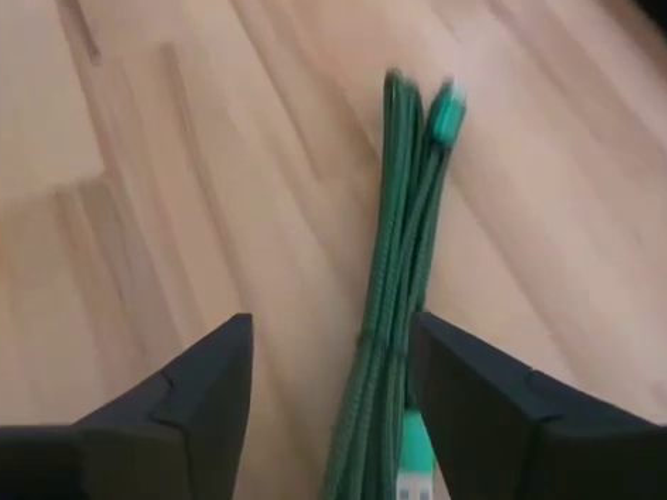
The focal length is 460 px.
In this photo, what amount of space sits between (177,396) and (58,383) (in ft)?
0.313

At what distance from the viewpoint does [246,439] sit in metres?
0.136

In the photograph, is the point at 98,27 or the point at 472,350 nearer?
the point at 472,350

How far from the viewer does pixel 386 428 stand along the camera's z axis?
0.433 ft

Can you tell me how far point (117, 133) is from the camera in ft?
0.541

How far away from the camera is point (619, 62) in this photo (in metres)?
0.216

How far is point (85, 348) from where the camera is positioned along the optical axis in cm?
13.7

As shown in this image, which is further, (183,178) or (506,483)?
(183,178)

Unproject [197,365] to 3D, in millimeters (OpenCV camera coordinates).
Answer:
(-22, 19, 73)

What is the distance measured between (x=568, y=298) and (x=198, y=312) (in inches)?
5.09

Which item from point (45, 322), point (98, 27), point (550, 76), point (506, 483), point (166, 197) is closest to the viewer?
point (506, 483)

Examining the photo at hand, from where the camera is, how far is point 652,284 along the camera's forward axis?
178mm

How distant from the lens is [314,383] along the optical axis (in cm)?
14.5

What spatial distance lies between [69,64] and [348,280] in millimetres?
138

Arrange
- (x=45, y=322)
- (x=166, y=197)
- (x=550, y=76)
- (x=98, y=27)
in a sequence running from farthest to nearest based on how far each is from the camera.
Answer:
(x=550, y=76), (x=98, y=27), (x=166, y=197), (x=45, y=322)

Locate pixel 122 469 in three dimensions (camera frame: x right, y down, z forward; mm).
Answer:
(-18, 18, 37)

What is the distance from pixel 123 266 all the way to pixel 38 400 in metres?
0.048

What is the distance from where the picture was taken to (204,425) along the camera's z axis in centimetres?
6.1

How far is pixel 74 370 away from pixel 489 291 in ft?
0.459

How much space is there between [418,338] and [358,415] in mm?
45

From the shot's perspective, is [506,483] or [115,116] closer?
[506,483]

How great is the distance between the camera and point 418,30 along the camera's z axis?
0.673ft

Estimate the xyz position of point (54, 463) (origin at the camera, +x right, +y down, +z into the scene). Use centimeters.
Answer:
(-2.1, 1.6, 3.3)
